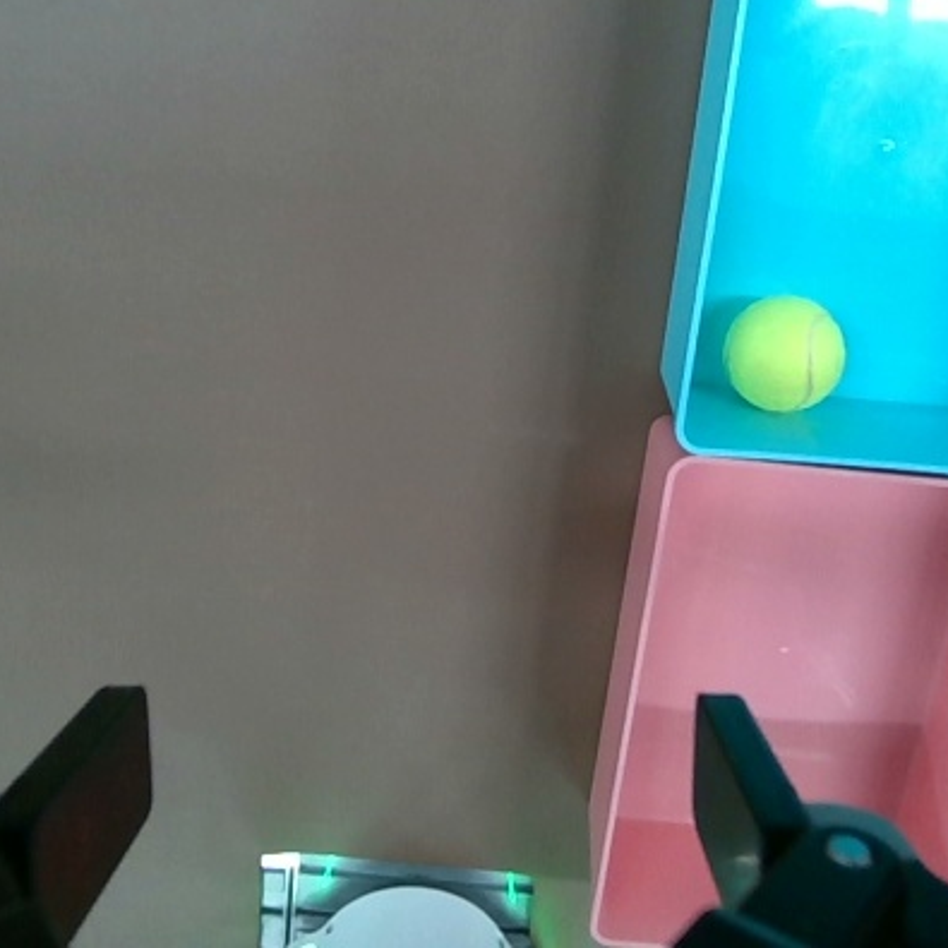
(1) Camera view: the yellow-green tennis ball at (786,354) left or right of the gripper?
(A) left
(B) right
Solution: B
(2) Tell me the along-axis distance from the gripper's tips to the yellow-green tennis ball at (786,354).
(A) 0.162 m
(B) 0.346 m
Solution: B
(3) How far vertically does the yellow-green tennis ball at (786,354) sit from the gripper's forward line, in the gripper's own frame?
(A) 0.032 m down
(B) 0.032 m up
Solution: B
